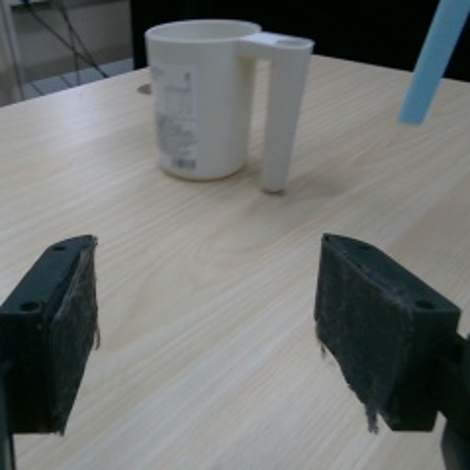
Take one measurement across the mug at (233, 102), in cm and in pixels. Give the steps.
Real size ≈ 9.6 cm
Edge pixels: (152, 90), (298, 112)
Size in the image = sqrt((298 - 152)^2 + (112 - 90)^2) = 148 px
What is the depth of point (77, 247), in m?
0.094
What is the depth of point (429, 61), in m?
0.196
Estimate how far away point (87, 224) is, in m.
0.271
